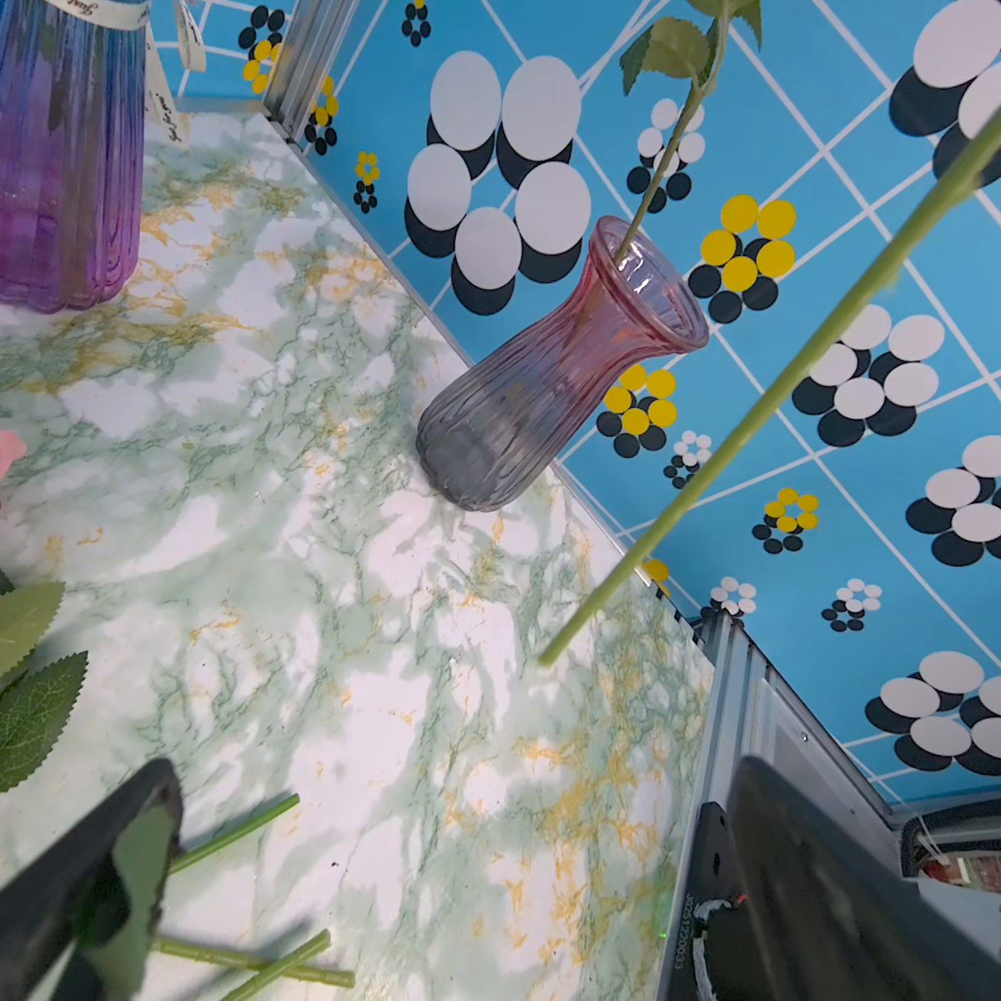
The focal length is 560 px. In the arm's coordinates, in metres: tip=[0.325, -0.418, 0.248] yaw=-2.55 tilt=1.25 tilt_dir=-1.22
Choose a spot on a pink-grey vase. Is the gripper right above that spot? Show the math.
Pink-grey vase: pixel (503, 419)
Going straight down, the gripper lands at: (135, 903)
Offset right in the image ≈ 0.143 m
Offset up in the image ≈ 0.270 m
Image right, in the arm's axes = (cos(yaw), sin(yaw)) = (cos(-2.55), sin(-2.55)) = (-0.830, -0.558)
Image up, in the arm's axes = (-sin(yaw), cos(yaw)) = (0.558, -0.830)
Move = offset right · image right + offset up · image up = 0.143 · (-0.830, -0.558) + 0.270 · (0.558, -0.830) = (0.032, -0.304) m
New position = tip + move = (0.325, -0.418) + (0.032, -0.304) = (0.357, -0.722) m
Length of the move = √(0.032² + (-0.304)²) = 0.306 m
Lined up (within 0.02 m)? 0.306 ≥ 0.02, so no
